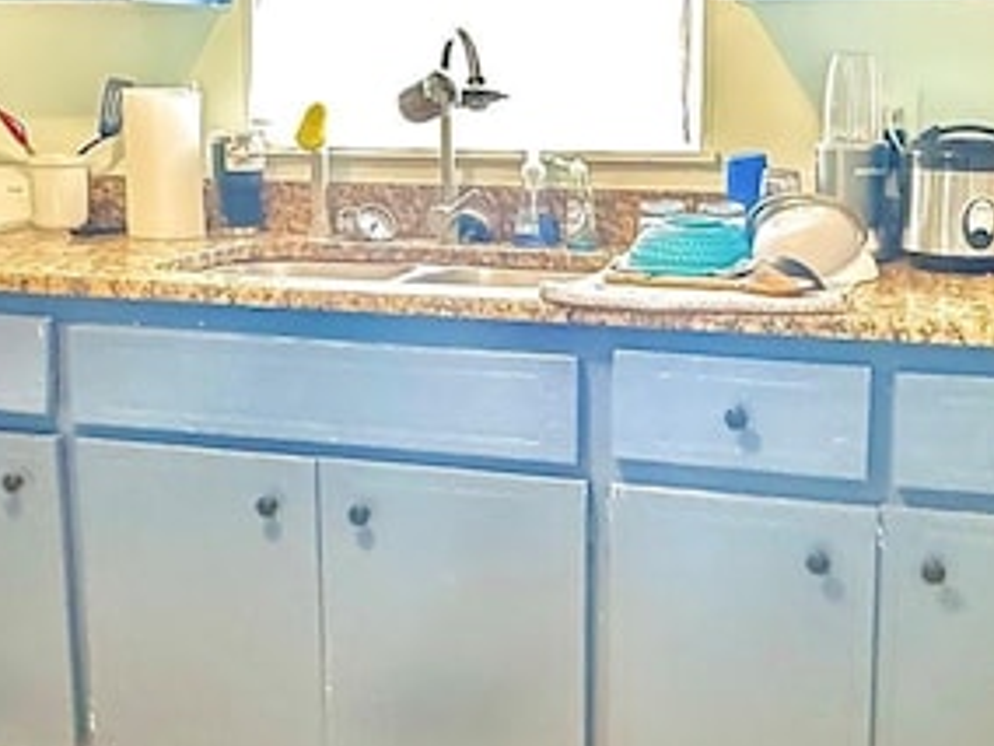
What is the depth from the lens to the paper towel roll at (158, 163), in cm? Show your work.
Edge pixels: (161, 85), (167, 242)
Actual size parallel to the image plane ≈ 31.0 cm
Size in the image = sqrt((167 - 161)^2 + (242 - 85)^2) = 157 px
Focal length ≈ 1400 px
Distance = focal length * actual size / size in the image = 1400 * 31.0 / 157 = 276.4 cm
